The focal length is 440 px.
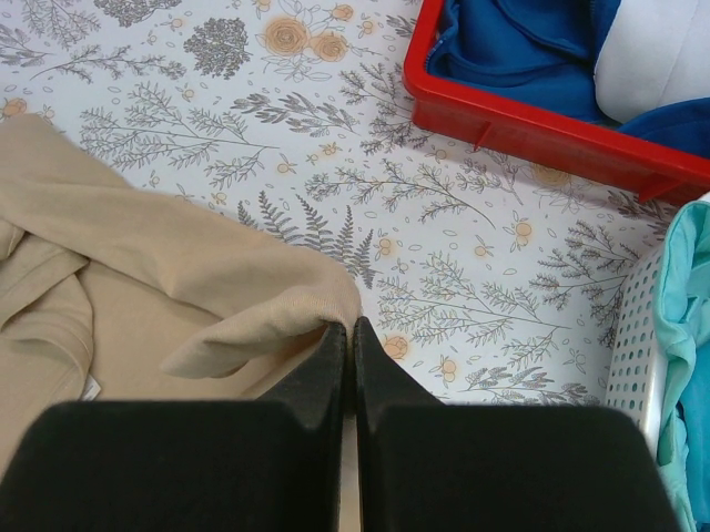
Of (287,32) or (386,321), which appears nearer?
(386,321)

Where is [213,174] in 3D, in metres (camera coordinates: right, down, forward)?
(-0.117, -0.080, 0.360)

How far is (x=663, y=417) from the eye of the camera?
0.812 ft

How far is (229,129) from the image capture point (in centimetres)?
36.8

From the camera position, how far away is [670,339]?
0.24 m

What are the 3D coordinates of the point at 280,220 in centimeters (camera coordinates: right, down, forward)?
(-6.1, -4.1, 35.4)

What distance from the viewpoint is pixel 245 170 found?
14.23 inches

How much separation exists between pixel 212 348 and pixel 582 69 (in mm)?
344

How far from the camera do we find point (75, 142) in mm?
360

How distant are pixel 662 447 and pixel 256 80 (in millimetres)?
396

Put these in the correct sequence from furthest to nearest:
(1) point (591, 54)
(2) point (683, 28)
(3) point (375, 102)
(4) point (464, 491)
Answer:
(3) point (375, 102)
(1) point (591, 54)
(2) point (683, 28)
(4) point (464, 491)

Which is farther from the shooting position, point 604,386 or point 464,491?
point 604,386

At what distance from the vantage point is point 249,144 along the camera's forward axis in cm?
36.6

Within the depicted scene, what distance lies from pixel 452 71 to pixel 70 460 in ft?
1.23

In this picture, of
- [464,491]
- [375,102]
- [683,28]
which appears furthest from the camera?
[375,102]

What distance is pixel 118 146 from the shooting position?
36.1 centimetres

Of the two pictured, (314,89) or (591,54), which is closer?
(591,54)

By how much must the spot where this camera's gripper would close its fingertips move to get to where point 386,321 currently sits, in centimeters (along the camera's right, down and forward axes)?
(2.6, 2.1, 19.3)

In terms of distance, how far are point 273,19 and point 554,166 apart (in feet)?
0.92

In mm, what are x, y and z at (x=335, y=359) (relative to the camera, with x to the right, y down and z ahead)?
(-5, 21, 103)

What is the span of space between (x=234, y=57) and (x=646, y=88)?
0.33 m

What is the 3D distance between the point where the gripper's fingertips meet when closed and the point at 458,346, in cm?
21.2

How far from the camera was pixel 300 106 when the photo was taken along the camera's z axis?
37.5 cm

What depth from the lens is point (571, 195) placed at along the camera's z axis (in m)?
0.37

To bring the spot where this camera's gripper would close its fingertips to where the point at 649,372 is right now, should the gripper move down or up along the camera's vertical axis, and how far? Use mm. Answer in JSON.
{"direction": "down", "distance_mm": 42}

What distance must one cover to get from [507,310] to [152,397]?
0.918 ft

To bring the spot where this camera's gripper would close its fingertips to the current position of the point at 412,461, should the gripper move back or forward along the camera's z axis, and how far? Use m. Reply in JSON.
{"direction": "back", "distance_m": 0.117}
